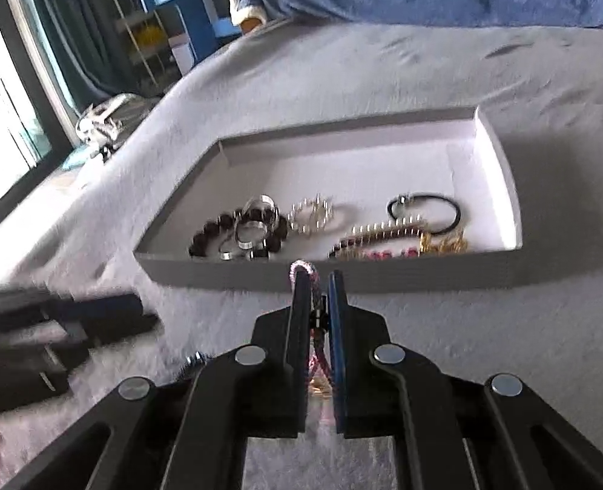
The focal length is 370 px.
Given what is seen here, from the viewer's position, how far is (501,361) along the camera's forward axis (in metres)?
0.182

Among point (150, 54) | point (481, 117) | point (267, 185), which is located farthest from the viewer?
point (150, 54)

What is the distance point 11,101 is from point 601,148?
2335 mm

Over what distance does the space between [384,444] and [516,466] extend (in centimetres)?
13.8

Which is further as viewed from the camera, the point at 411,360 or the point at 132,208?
the point at 132,208

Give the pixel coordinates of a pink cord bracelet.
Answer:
[318,355]

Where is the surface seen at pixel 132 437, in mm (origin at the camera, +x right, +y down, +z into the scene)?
(-32, 37, 59)

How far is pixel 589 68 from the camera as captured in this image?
1.292 feet

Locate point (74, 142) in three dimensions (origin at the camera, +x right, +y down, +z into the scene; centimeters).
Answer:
(-132.0, -54.1, 180.1)

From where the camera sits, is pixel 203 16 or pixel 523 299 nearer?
pixel 523 299

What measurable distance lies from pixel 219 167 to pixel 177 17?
1.961 m

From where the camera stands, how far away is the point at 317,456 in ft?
0.576

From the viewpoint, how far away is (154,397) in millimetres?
70

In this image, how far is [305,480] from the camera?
0.545 ft

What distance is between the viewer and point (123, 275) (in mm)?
334

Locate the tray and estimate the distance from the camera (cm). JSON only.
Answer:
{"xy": [381, 275], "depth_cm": 22.8}

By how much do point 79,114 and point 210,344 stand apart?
194.4 centimetres

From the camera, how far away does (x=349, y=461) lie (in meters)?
0.168

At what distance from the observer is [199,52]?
5.763ft
